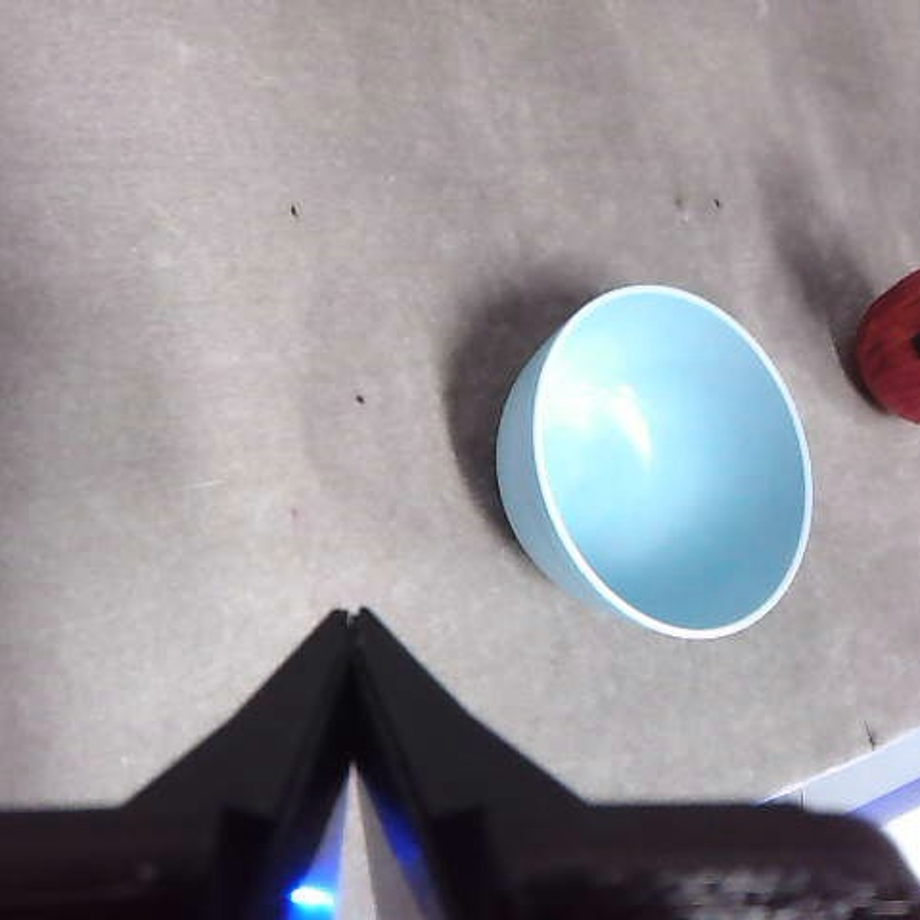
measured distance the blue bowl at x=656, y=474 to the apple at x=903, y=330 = 150 mm.
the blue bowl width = 117 mm.
